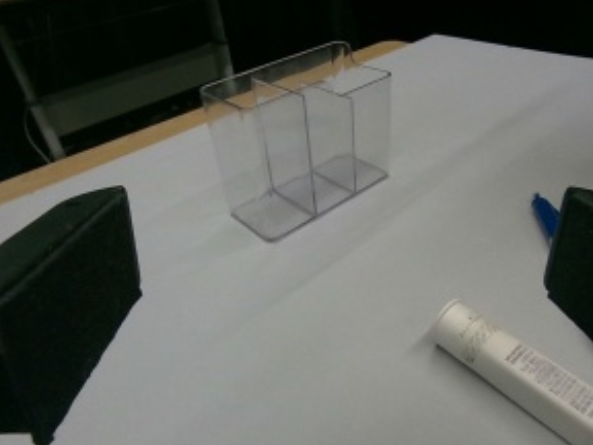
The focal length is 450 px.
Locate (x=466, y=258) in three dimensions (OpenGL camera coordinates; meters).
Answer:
(0.110, -0.023, -0.285)

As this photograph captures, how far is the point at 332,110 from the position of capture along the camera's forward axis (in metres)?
0.293

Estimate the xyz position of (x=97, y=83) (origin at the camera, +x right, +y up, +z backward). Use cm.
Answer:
(-74.5, 52.2, -168.8)

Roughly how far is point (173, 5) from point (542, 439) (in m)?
2.174

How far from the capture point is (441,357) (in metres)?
0.227

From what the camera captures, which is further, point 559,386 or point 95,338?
point 559,386

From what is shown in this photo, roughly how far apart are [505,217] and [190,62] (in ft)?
5.669

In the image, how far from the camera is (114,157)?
20.11 inches

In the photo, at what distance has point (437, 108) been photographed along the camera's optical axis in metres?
0.476

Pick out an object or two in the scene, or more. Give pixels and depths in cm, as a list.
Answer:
- tube [534, 384]: 18.7 cm
- organizer [301, 149]: 29.8 cm

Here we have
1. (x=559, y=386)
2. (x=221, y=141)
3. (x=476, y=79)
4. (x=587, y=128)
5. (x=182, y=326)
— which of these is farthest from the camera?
(x=476, y=79)

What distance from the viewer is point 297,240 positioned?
0.323m

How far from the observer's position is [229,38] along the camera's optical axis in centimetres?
212.8

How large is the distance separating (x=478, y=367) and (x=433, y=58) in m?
0.508

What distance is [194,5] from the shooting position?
2027 millimetres

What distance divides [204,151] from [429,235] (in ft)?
0.813

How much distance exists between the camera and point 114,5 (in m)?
1.850
